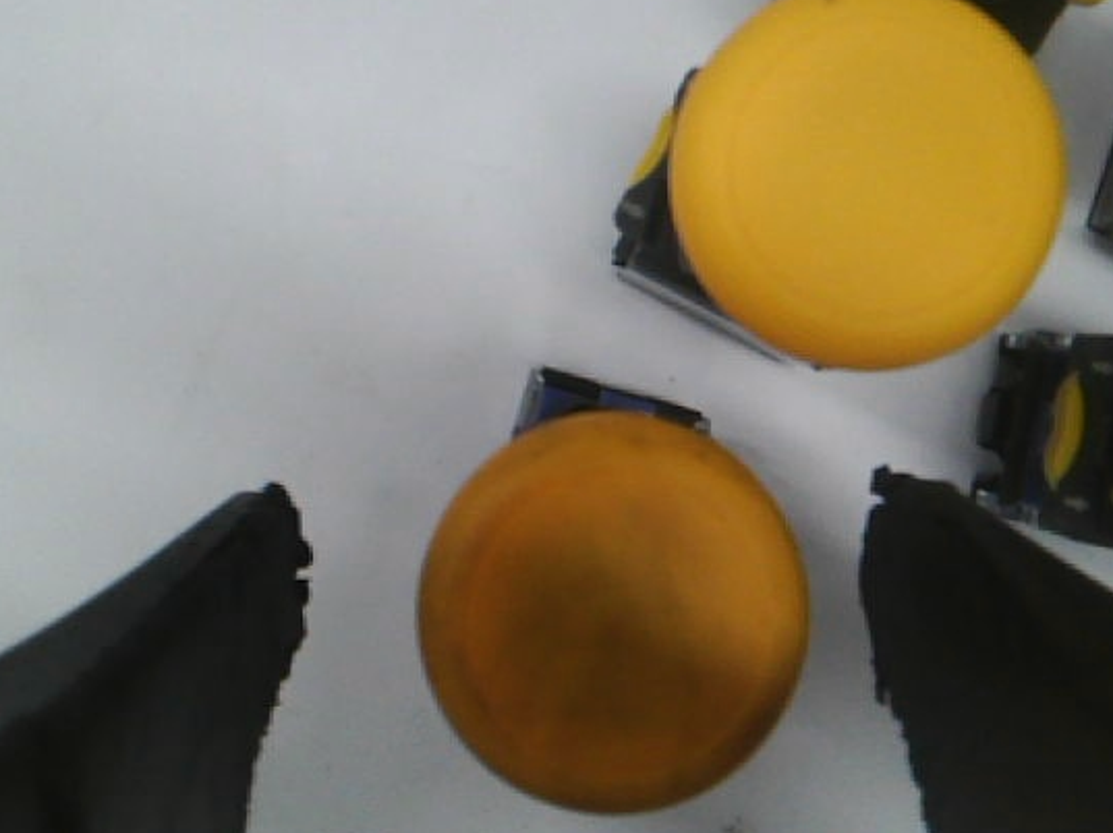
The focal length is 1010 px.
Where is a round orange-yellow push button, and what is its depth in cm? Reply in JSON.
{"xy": [614, 641], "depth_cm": 9.7}
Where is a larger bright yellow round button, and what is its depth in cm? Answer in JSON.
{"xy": [867, 173], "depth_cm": 9.9}
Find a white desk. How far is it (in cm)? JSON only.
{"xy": [229, 179], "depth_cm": 17.3}
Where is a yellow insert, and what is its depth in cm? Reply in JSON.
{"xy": [1066, 429], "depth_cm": 13.9}
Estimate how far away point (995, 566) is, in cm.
9.2
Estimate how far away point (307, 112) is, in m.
0.173
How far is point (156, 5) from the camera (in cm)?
17.3
